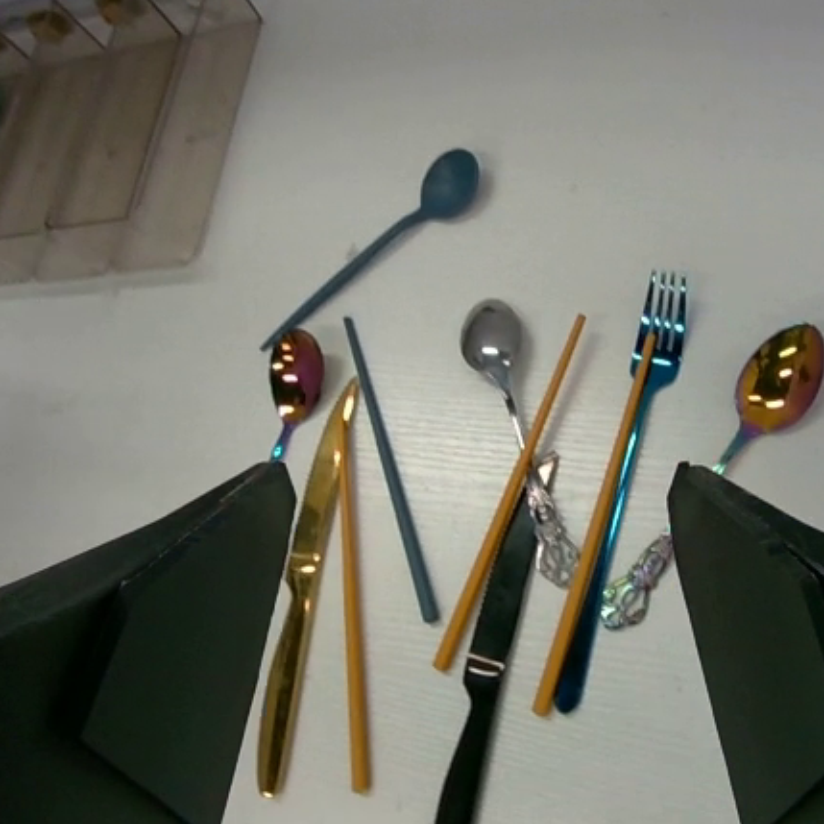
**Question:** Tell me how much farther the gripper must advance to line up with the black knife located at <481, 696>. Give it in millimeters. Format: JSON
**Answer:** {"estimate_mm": 34}

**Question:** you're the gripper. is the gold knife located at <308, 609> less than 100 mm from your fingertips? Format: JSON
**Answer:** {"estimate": false}

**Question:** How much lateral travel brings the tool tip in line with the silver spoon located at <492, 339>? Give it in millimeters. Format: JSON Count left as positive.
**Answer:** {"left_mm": -8}

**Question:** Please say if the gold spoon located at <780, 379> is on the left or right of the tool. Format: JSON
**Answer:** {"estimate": "right"}

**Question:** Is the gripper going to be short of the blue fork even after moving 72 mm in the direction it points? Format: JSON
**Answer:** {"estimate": false}

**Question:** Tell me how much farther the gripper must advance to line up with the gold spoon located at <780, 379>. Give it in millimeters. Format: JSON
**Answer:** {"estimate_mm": 139}

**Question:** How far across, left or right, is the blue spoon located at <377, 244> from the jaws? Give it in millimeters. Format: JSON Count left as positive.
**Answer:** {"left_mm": 62}

